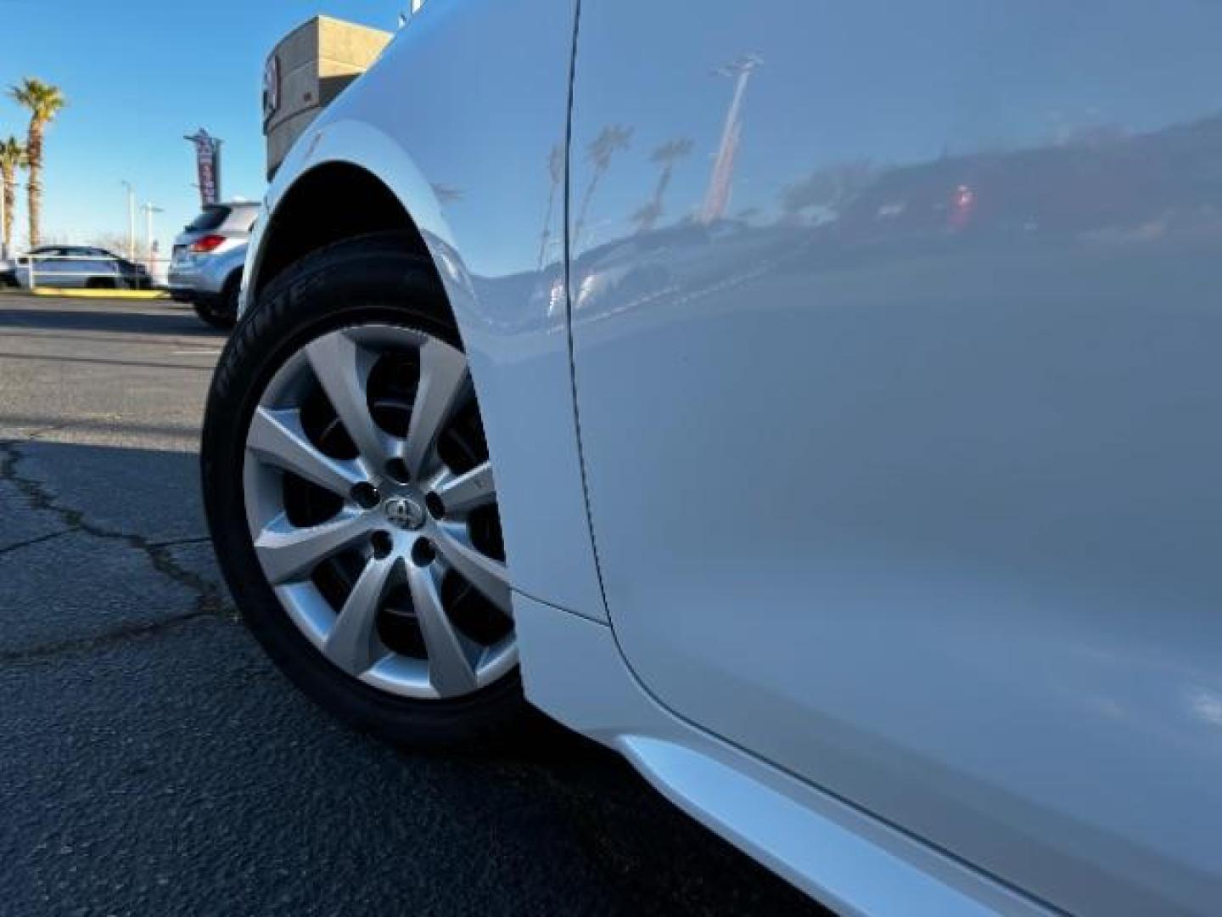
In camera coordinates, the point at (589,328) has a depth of 123.3 cm.
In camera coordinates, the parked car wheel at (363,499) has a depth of 156.6 cm.
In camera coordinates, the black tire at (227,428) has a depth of 165.5 cm.
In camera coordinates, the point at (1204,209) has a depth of 93.9 cm.
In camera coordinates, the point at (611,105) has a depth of 122.6 cm.
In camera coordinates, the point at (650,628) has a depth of 123.0 cm.
